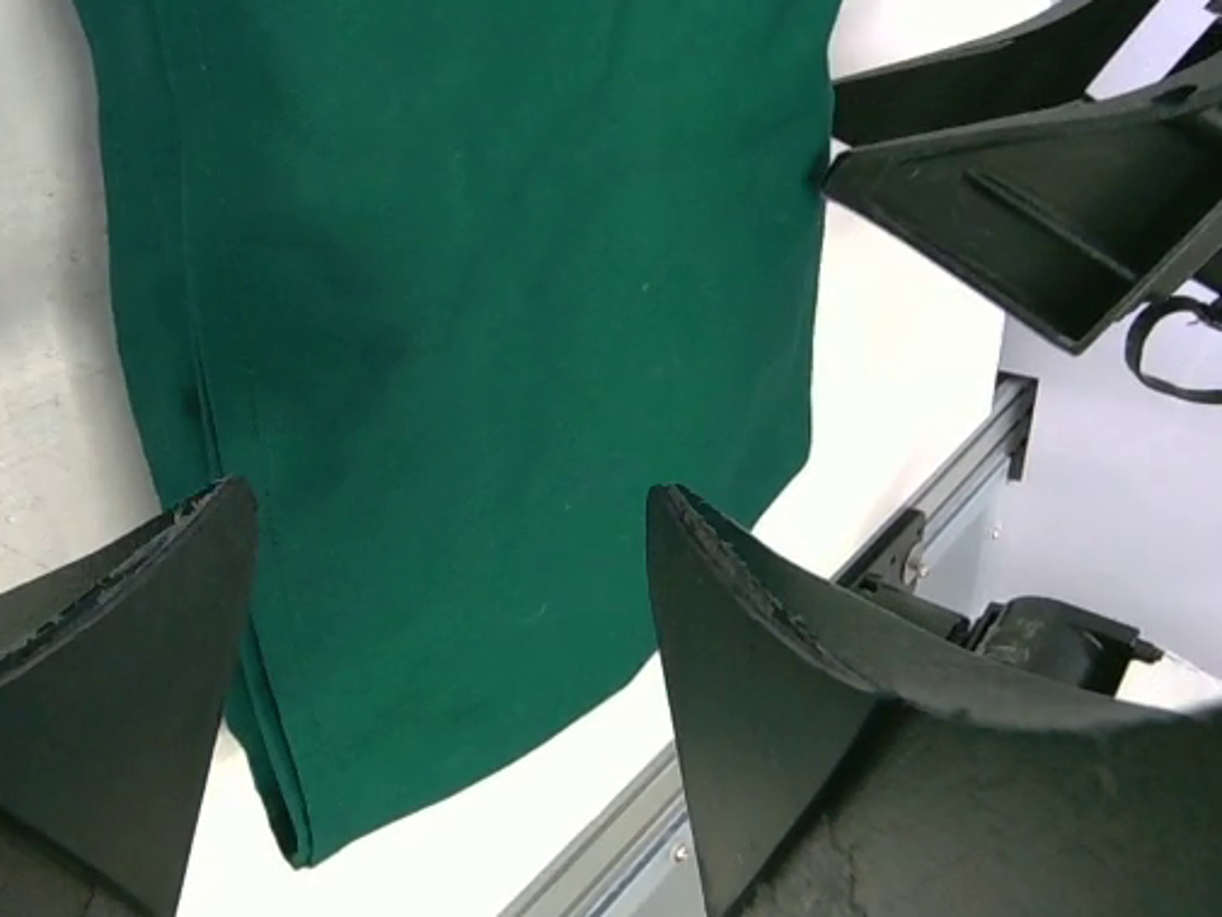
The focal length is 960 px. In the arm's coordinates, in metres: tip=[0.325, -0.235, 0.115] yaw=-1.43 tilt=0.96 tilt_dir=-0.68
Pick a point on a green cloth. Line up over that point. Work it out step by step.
Green cloth: at (460, 76)
Going straight down, the gripper lands at: (241, 413)
Error right in the picture: about 0.056 m
Error up in the picture: about 0.065 m
Picture right, in the arm's axes = (cos(yaw), sin(yaw)) = (cos(-1.43), sin(-1.43)) = (0.140, -0.990)
Picture up, in the arm's axes = (-sin(yaw), cos(yaw)) = (0.990, 0.140)
Move = error right * picture right + error up * picture up = 0.056 * (0.140, -0.990) + 0.065 * (0.990, 0.140) = (0.072, -0.046) m
New position = tip + move = (0.325, -0.235) + (0.072, -0.046) = (0.397, -0.281) m
Length of the move = sqrt(0.072^2 + (-0.046)^2) = 0.085 m
Lined up already (within 0.02 m)? 0.085 >= 0.02, so no
